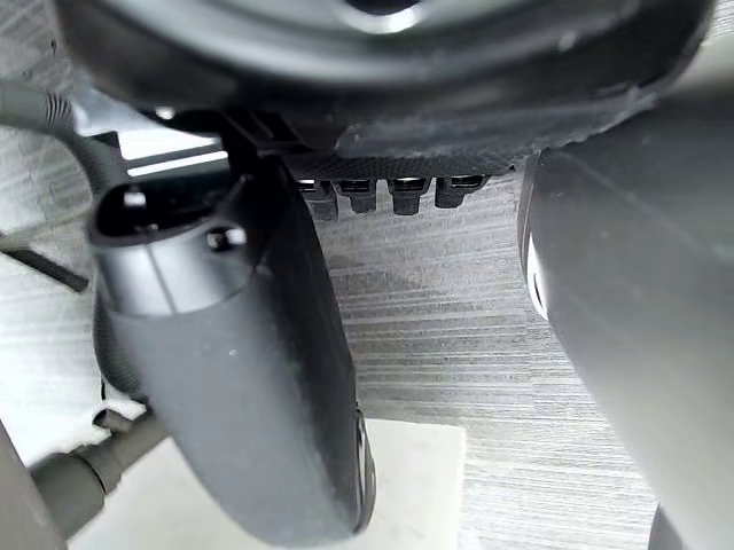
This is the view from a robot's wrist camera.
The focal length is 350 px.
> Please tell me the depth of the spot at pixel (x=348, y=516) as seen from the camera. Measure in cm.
7.6 cm
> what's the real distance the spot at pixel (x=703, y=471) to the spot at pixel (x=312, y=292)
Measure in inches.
4.6 in
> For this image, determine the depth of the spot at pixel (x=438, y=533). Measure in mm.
495 mm
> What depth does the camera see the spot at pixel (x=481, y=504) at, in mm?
755 mm
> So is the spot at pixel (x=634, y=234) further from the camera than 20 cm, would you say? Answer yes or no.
no
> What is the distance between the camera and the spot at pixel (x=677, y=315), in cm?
9.5 cm
